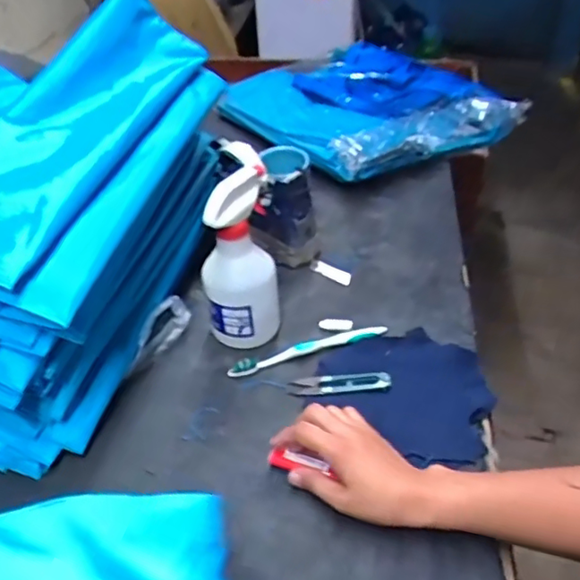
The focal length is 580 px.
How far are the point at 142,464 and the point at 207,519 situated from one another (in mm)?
155

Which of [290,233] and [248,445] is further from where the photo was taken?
[290,233]

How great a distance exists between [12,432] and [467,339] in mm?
466

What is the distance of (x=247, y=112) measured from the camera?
40.83 inches

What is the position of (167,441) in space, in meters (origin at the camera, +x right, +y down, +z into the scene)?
(-0.118, 0.146, 0.558)

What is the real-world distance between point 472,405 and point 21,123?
506 millimetres

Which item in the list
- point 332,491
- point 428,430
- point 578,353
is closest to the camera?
point 332,491

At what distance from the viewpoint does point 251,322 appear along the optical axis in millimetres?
623

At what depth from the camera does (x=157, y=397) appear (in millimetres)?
606

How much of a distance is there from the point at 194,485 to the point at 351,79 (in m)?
0.812

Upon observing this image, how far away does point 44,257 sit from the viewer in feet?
1.508

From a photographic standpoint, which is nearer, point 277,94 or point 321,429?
point 321,429

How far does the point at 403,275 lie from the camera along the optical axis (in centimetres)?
73.7

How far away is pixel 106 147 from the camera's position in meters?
0.530

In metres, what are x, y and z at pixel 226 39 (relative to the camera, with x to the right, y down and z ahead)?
(-0.202, -0.791, 1.830)

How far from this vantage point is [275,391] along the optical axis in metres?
0.602

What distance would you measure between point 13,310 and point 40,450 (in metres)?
0.155

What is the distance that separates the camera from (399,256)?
756mm

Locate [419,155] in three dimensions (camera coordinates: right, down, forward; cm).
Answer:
(20.5, -21.4, 92.0)

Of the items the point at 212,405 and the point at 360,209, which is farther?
the point at 360,209

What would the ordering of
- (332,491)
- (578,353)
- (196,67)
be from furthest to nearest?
(578,353) > (196,67) > (332,491)

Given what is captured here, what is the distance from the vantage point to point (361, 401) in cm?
58.1

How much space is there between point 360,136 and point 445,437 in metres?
0.483
